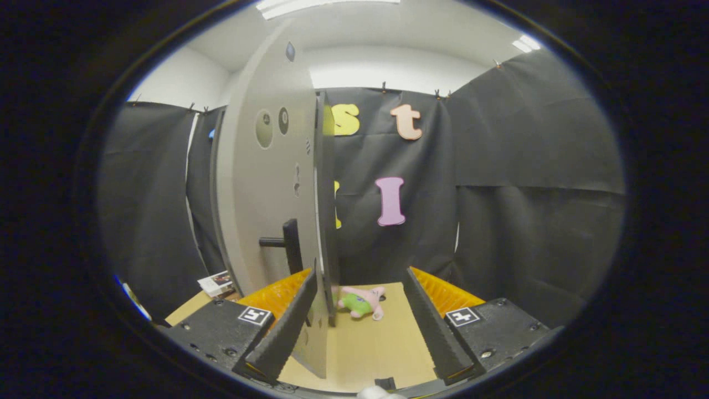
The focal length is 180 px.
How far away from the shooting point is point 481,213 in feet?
2.457

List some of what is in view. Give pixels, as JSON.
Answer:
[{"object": "tan floor", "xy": [376, 354]}]

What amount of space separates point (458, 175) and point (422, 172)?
218 mm

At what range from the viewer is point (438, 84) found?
2.963 feet

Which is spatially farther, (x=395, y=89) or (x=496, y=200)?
(x=395, y=89)

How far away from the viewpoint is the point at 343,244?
3.236 ft

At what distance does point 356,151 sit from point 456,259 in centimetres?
94.9

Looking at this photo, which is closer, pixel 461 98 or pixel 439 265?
pixel 461 98

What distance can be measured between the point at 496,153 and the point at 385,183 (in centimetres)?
61.2

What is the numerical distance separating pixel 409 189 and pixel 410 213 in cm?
15.3

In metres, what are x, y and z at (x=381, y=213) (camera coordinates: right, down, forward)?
(0.121, 0.074, 0.969)

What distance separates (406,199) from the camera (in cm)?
95.7

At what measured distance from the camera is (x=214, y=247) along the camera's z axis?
0.850 metres

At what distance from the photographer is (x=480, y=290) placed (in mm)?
677

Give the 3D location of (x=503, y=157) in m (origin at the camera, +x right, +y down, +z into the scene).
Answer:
(0.626, -0.221, 0.561)

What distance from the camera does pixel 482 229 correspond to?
2.425 ft

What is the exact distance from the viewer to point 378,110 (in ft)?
3.032
